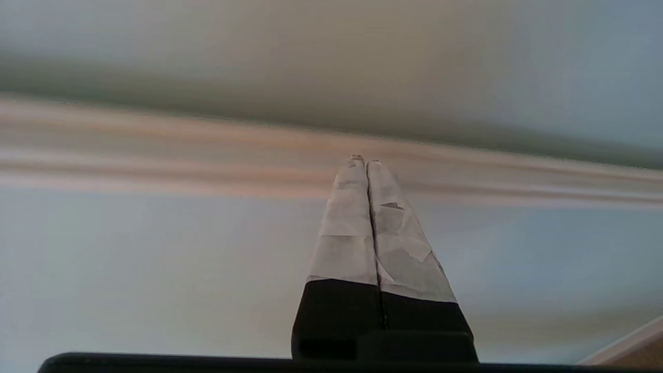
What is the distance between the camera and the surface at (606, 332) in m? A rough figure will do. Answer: 0.50 m
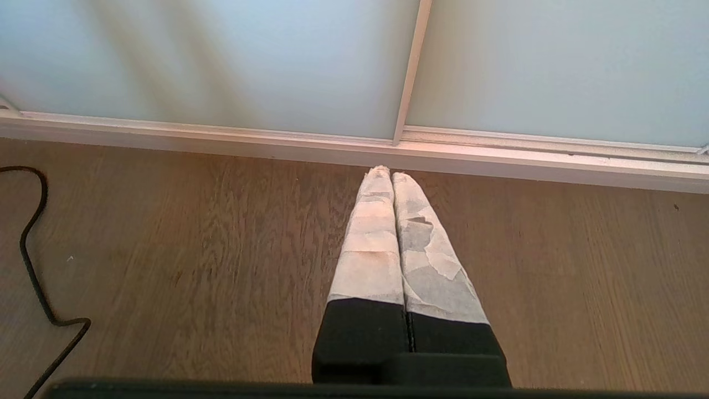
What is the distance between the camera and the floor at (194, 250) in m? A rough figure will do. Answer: 0.74 m
